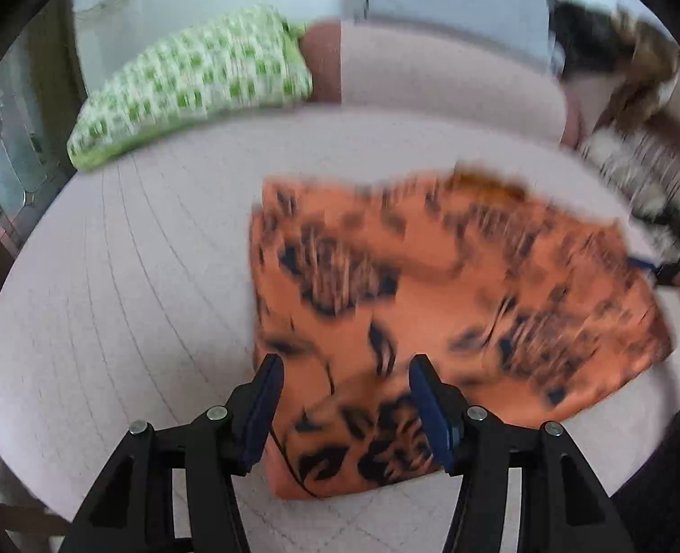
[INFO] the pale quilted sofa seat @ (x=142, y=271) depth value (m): 0.209
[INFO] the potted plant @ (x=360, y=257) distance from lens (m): not visible
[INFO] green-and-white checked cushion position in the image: (x=192, y=86)
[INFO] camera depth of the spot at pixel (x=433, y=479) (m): 0.123
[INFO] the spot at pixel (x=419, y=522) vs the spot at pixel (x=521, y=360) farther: spot at pixel (x=521, y=360)
